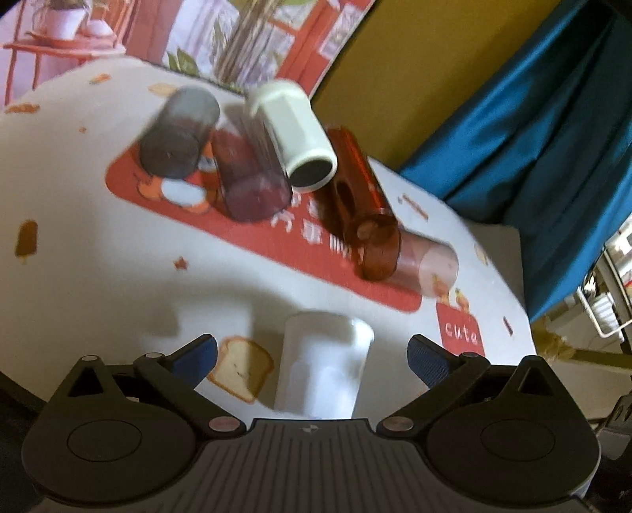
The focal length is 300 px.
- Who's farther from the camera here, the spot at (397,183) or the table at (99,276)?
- I think the spot at (397,183).
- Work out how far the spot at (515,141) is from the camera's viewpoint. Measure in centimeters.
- It's roughly 39.5 cm from the lens.
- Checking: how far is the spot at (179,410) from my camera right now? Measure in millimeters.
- The depth is 63 mm.
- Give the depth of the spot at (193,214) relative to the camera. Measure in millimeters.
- 245 mm or so.
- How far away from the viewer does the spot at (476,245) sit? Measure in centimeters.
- That's 53.9 cm.
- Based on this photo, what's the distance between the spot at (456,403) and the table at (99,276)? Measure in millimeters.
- Approximately 220 mm.
